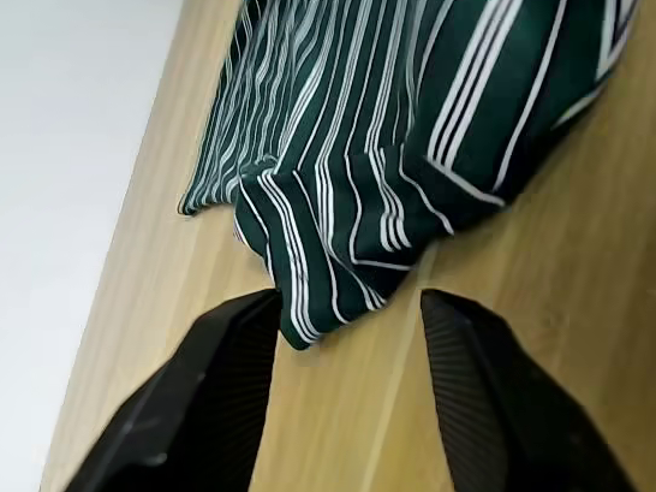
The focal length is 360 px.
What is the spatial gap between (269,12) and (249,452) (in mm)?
381

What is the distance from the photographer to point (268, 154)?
27.2cm

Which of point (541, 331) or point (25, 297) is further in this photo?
point (25, 297)

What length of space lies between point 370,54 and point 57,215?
70.5cm

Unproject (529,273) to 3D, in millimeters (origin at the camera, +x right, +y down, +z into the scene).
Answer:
(65, 9, 115)

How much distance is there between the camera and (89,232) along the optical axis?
70.9 cm

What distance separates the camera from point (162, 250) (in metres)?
0.44

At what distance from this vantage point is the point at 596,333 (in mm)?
96

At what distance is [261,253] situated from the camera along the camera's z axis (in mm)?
232

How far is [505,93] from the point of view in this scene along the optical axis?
0.11 m

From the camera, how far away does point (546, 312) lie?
10.8 centimetres

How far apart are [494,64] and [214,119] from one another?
0.35 metres

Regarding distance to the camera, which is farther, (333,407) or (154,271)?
(154,271)

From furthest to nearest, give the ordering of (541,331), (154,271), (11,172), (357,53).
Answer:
(11,172)
(154,271)
(357,53)
(541,331)

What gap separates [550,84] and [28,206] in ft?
2.65

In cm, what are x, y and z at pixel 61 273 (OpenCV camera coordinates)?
(-48.9, 5.1, 69.2)

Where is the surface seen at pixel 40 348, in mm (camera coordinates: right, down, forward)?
(-524, 187, 682)

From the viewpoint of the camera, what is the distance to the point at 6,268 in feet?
2.13

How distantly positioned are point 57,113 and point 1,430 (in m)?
0.57

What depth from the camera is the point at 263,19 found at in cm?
35.7

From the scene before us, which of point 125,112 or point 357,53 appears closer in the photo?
point 357,53

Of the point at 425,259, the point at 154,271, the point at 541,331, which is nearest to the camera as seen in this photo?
the point at 541,331

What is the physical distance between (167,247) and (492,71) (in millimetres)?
396
